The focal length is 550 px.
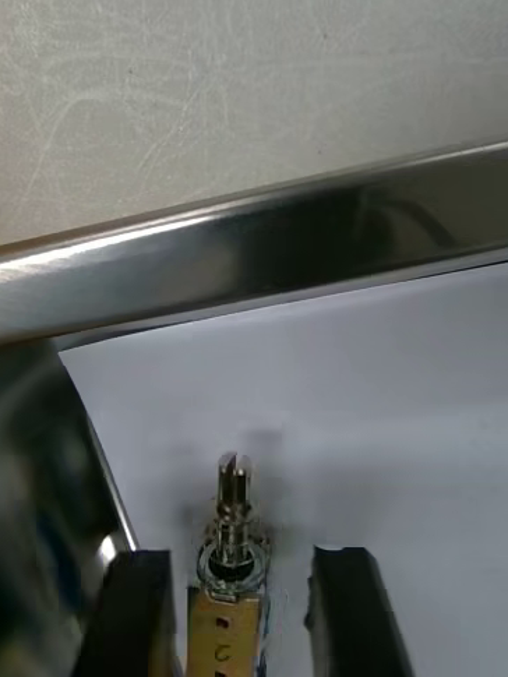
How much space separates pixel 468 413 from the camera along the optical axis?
10.2 centimetres

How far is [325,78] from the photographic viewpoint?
0.277 ft

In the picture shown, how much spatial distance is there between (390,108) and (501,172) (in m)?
0.032

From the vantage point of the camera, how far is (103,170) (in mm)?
90

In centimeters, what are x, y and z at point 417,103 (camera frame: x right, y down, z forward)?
(2.6, -3.7, 8.6)

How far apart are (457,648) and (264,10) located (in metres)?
0.132

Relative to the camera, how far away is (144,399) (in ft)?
0.333

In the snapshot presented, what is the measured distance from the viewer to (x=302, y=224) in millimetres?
63

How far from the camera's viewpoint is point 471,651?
4.83 inches

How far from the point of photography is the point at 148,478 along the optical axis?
10.8 cm

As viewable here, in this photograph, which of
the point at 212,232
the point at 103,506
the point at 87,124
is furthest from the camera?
the point at 103,506

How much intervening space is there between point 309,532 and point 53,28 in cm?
10.2

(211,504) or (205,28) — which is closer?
(205,28)

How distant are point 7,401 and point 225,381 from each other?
0.037 m

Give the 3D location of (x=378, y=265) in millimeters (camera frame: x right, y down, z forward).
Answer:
(15, -9, 65)

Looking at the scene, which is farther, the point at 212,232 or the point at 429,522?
the point at 429,522

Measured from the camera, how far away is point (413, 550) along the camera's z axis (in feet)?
0.372

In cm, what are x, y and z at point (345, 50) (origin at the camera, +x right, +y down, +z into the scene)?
(1.4, -4.5, 8.3)

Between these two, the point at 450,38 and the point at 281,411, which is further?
the point at 281,411

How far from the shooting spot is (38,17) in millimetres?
82

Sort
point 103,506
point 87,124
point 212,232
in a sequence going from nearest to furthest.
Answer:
point 212,232
point 87,124
point 103,506

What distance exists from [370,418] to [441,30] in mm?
66
